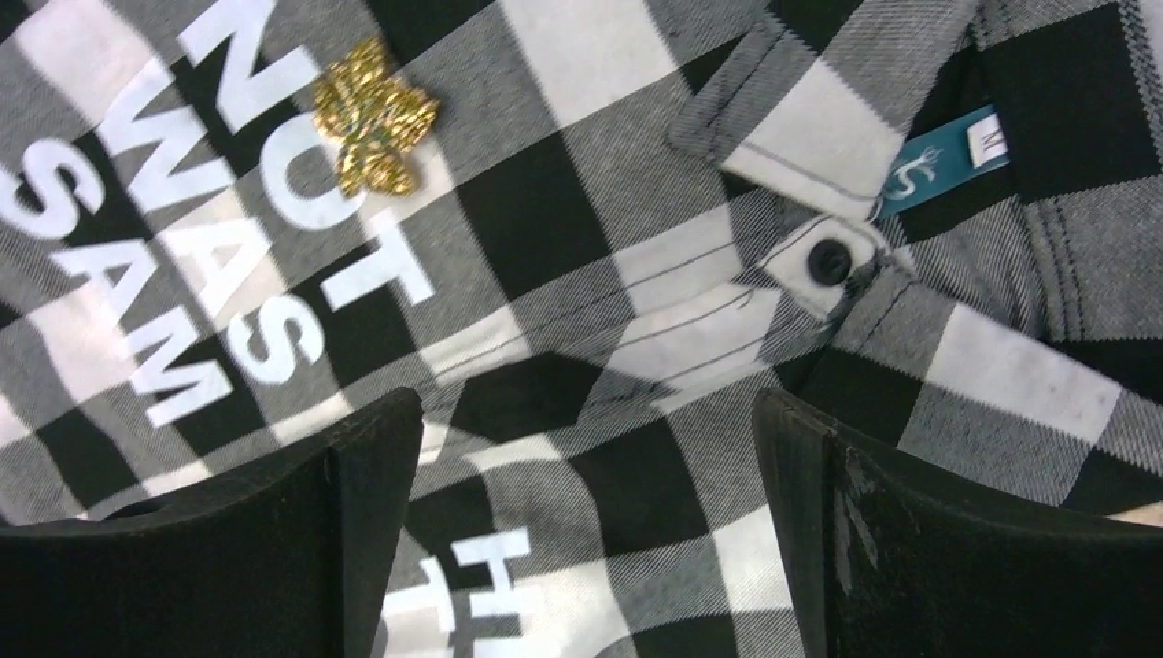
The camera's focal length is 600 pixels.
If the gold brooch had been mistakenly moved to exactly where the black button located at (827, 261) is, which way would it need to go back in the image, left or right?
left

Seen by the camera, which item is not farther right, the black button located at (827, 261) or the gold brooch?
the gold brooch

If this photo were flipped upside down, would the gold brooch appear below the black button located at (827, 261)?
yes

